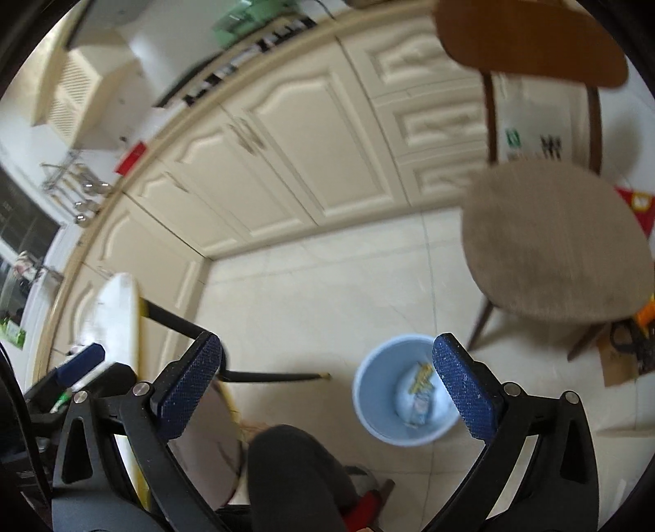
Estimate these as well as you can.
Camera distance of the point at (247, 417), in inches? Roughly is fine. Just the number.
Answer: 35
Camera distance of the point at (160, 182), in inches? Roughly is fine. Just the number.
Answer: 37
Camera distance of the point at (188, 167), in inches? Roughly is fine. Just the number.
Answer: 34
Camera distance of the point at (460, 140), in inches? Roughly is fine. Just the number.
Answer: 27
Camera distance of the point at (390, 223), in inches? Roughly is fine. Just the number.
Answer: 42
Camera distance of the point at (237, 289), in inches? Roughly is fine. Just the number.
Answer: 51
